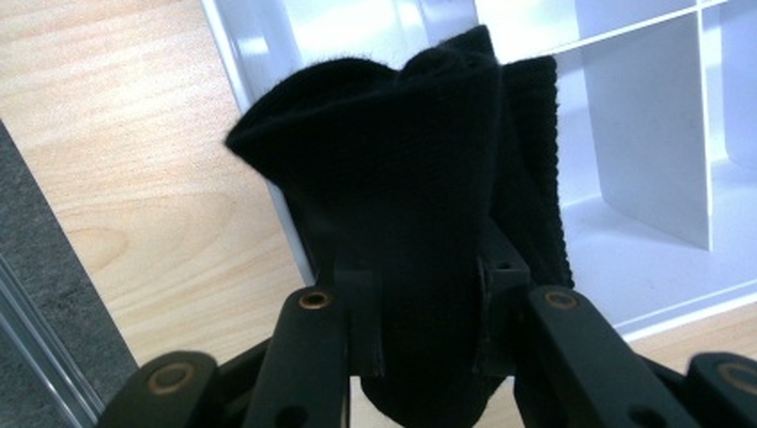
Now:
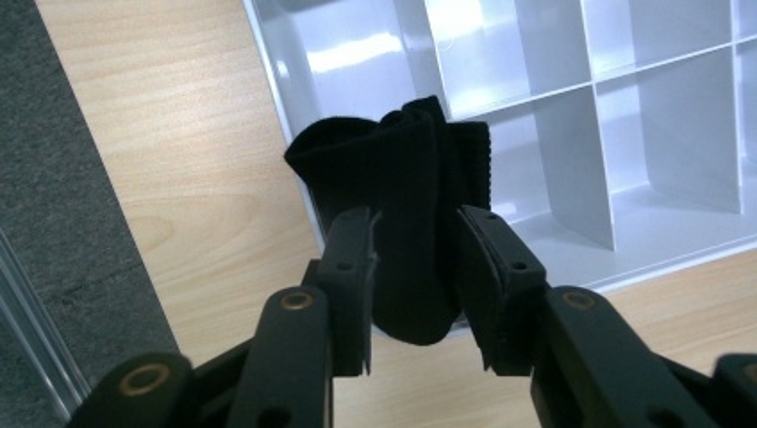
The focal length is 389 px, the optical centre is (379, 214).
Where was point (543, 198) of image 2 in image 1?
[596, 179]
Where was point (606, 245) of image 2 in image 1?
[695, 242]
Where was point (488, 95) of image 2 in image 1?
[525, 46]
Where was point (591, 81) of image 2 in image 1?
[696, 6]
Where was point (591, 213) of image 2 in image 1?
[676, 196]
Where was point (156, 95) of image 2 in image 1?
[85, 66]
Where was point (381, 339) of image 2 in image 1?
hidden
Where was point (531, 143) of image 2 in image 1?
[576, 111]
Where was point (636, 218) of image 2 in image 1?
[727, 199]
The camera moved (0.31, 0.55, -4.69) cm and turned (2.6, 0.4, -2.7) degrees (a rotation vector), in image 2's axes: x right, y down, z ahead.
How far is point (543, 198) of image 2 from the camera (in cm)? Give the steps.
In image 1: (596, 179)
Lens distortion: small
With the camera's turn undone = (596, 179) rotated by (-2.6, -0.4, 2.7) degrees = (593, 207)
Parallax in x = 593 - 543 = 50 px
Pixels from centre = 593 - 379 = 214 px
Depth = (focal length · move right - pixels from centre · move ahead) / parallax = (389 · 0.31 - 214 · (-4.69)) / 50 = (120.59 - (-1003.66)) / 50 = 1124.25 / 50 = 22.5 cm
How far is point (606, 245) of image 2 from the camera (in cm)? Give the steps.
In image 1: (695, 242)
Lens distortion: small
With the camera's turn undone = (695, 242) rotated by (-2.6, -0.4, 2.7) degrees = (690, 274)
Parallax in x = 690 - 606 = 84 px
Pixels from centre = 690 - 379 = 311 px
Depth = (focal length · move right - pixels from centre · move ahead) / parallax = (389 · 0.31 - 311 · (-4.69)) / 84 = (120.59 - (-1458.59)) / 84 = 1579.18 / 84 = 18.8 cm
